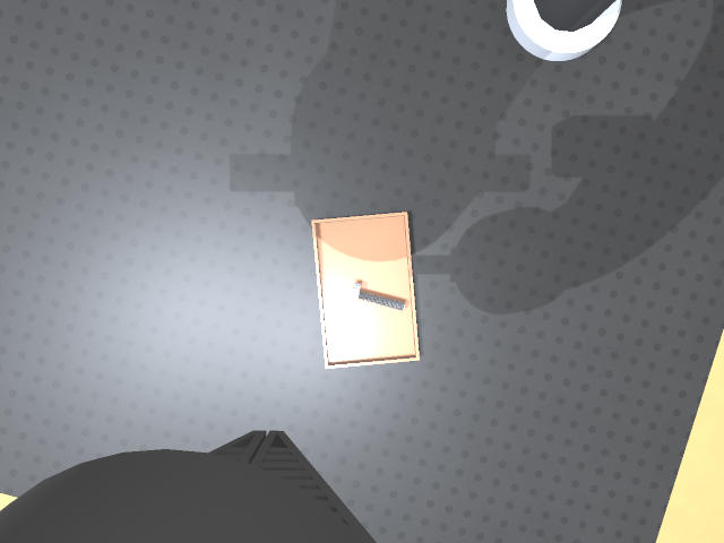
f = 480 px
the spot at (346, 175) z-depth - 413 mm.
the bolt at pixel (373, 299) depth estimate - 404 mm.
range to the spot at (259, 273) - 416 mm.
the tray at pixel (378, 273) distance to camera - 415 mm.
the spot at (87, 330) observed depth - 416 mm.
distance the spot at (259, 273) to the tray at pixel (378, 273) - 103 mm.
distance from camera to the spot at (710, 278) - 423 mm.
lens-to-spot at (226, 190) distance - 412 mm.
